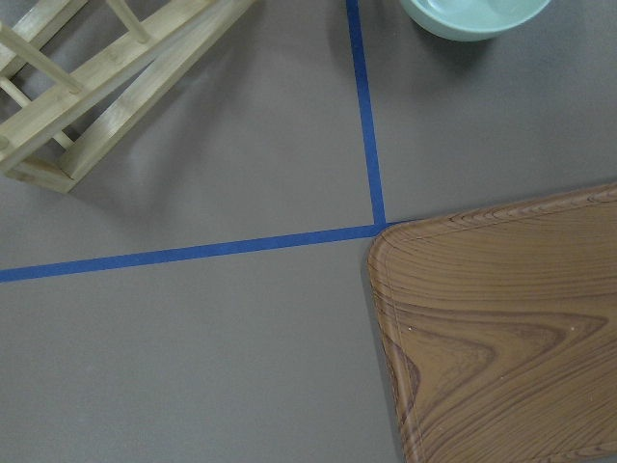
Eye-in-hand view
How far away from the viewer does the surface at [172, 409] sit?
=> about 37.1 cm
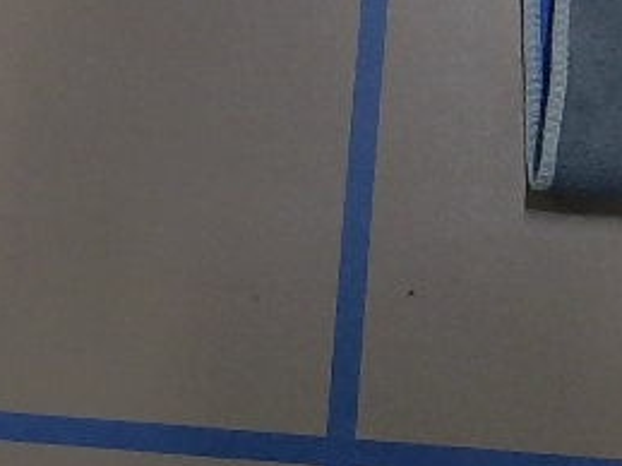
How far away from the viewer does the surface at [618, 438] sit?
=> about 37.2 cm
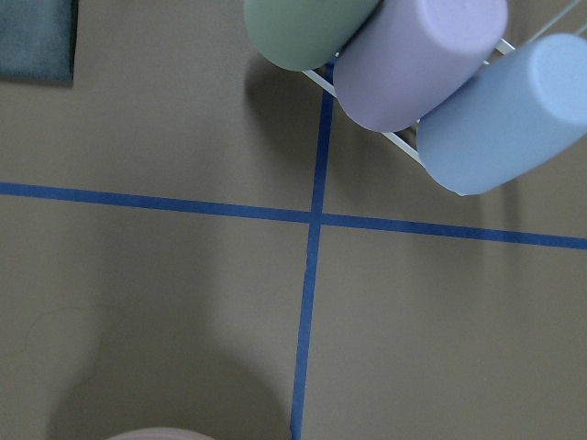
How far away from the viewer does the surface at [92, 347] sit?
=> about 35.0 cm
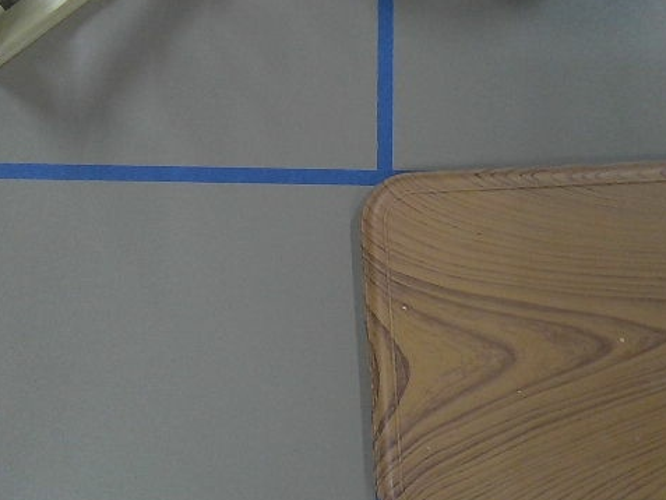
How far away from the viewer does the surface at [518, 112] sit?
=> about 42.5 cm
